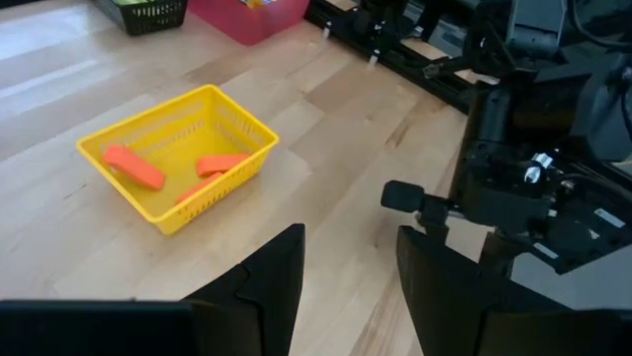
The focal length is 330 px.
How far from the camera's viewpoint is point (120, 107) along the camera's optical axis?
15.63 inches

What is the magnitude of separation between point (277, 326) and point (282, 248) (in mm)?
20

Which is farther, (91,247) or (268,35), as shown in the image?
(268,35)

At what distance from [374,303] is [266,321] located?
0.290 meters

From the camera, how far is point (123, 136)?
1.049 ft

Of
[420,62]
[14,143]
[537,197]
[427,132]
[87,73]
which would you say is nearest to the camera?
[537,197]

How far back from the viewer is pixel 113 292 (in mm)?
274

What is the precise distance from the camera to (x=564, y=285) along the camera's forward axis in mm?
633

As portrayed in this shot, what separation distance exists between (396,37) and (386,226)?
1.314 feet

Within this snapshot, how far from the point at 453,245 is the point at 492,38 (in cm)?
23.3

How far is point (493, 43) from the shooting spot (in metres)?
0.291

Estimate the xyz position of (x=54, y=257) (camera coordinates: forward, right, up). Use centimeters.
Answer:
(27.8, -22.5, -6.8)

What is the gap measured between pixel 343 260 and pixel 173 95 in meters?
0.306

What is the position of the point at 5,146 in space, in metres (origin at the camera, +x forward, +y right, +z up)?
(0.329, -0.314, 0.031)

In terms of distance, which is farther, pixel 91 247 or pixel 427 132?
pixel 427 132

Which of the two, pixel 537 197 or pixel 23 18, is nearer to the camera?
pixel 537 197

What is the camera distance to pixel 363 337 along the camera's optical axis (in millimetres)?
301

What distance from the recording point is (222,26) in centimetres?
53.9

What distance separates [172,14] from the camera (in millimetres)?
503

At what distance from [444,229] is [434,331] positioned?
260 mm

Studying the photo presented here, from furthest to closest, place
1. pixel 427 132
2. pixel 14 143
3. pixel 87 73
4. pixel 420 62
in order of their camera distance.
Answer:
pixel 420 62, pixel 427 132, pixel 87 73, pixel 14 143

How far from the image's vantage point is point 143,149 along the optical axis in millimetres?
347

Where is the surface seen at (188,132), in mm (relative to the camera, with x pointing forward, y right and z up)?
(384, -150, 53)
